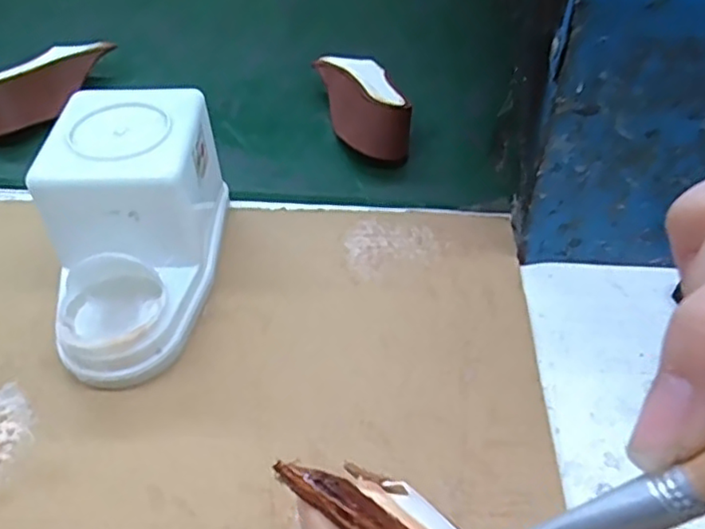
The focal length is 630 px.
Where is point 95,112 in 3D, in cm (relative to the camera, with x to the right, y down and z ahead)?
(-17.4, -10.3, 42.4)

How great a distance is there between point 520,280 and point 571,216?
5.7 cm

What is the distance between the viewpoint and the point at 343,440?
0.367 m

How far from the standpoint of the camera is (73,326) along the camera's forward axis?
0.396 metres

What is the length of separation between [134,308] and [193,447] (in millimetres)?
101

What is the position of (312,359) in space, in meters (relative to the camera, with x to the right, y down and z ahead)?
(-0.026, 0.062, 0.410)

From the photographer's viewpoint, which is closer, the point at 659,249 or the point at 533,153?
the point at 533,153

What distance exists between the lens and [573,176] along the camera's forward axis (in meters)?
0.419

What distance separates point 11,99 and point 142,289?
0.314m

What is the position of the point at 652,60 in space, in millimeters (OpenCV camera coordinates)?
(169, -115, 354)

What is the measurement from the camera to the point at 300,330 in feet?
1.401

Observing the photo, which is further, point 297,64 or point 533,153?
point 297,64

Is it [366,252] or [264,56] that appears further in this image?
[264,56]

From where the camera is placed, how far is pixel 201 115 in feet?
1.450

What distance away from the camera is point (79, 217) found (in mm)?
395

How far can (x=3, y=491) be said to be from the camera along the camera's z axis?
13.78 inches

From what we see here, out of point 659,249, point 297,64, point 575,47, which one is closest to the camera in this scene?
point 575,47

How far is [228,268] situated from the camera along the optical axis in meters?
0.466

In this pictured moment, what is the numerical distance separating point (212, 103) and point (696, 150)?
0.464 m

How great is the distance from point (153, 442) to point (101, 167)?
17.1 centimetres

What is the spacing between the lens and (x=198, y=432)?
1.231 feet

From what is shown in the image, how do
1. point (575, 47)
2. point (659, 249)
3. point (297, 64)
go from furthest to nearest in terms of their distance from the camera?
point (297, 64) > point (659, 249) > point (575, 47)

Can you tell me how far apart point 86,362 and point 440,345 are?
22.3 centimetres
